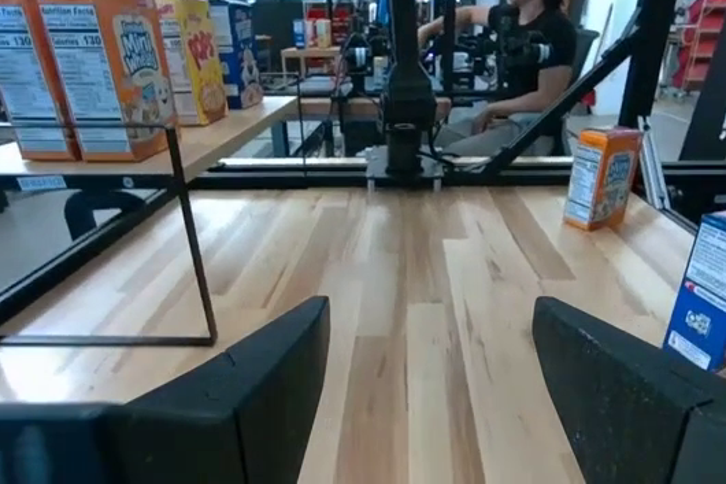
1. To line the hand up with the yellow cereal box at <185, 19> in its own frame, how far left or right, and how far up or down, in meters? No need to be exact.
left: 0.21, up: 0.11
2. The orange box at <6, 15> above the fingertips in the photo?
yes
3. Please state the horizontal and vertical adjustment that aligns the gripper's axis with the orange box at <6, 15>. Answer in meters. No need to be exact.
left: 0.27, up: 0.10
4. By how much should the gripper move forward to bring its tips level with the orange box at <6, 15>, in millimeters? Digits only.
227
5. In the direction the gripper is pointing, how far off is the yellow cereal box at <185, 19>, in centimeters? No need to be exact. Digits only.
37
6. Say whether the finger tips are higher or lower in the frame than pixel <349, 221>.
lower
